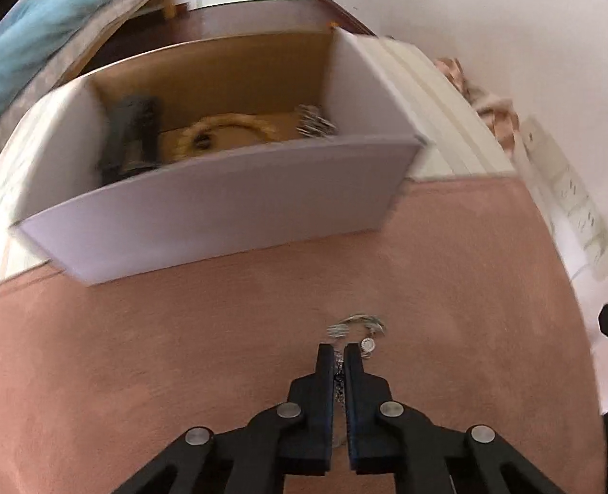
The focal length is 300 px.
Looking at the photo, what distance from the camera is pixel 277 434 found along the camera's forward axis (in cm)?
6.6

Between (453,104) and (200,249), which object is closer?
(200,249)

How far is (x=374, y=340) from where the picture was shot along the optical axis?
5.39 inches

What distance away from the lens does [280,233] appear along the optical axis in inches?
5.70

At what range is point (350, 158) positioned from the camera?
0.106 metres

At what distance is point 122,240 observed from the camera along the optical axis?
11.2 cm

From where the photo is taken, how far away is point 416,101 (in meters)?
0.242

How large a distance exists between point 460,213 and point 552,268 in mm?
94

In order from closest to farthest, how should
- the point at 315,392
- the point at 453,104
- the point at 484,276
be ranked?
the point at 315,392, the point at 484,276, the point at 453,104

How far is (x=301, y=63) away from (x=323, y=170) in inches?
4.65

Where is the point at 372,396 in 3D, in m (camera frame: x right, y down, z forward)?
(0.021, 0.047, 0.082)

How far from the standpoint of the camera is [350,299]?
147mm

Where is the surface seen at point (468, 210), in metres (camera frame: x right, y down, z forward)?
(0.114, -0.028, 0.183)

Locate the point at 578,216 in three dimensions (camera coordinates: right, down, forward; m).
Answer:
(0.639, -0.094, 0.467)

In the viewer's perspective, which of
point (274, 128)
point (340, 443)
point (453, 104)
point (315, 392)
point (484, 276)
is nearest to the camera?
point (315, 392)

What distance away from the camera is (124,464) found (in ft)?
0.316

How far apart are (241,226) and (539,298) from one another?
198mm

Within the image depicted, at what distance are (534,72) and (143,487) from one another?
92.0 cm

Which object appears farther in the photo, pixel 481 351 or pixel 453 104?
pixel 453 104

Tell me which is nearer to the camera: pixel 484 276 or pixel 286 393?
pixel 286 393

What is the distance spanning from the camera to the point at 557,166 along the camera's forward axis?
50.3 cm

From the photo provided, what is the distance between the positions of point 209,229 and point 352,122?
0.105 meters

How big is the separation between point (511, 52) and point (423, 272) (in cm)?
83.3
